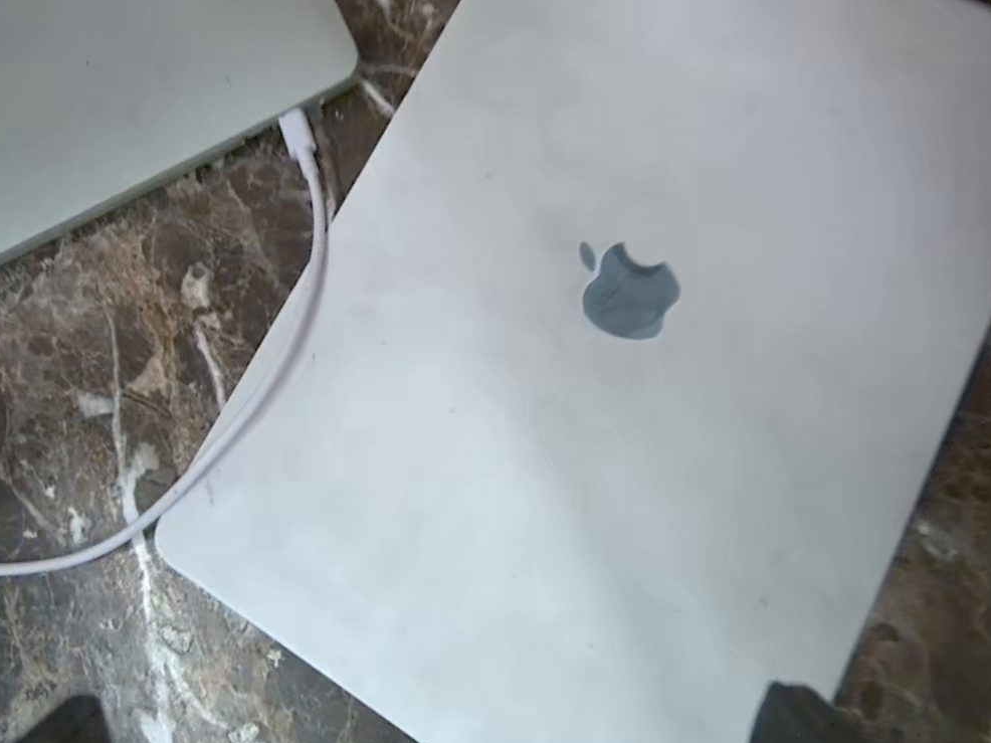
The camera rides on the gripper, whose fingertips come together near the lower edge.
What forward advance puts the fingertips level with the silver laptop near (94, 15), in inches? Return JSON.
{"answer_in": 9}
How far apart sideways are the gripper tips and the silver laptop near (94, 15), and in what direction, in inches? Return JSON. Positive means right.
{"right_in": -6}
